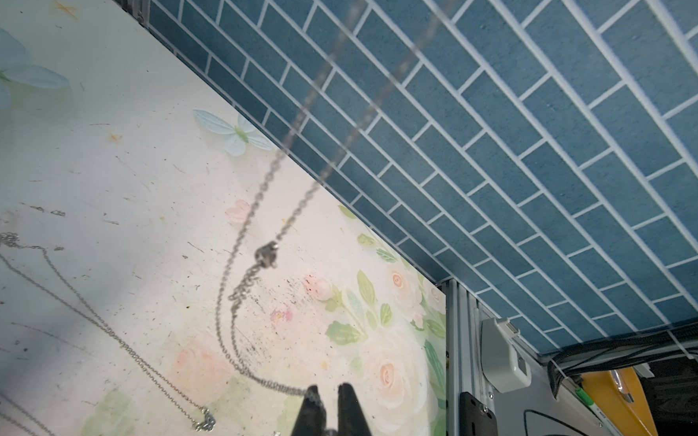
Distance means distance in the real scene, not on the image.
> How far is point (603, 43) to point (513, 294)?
About 15.5 in
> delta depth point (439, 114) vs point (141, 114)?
About 4.0 in
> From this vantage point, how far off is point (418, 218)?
About 19.9 in
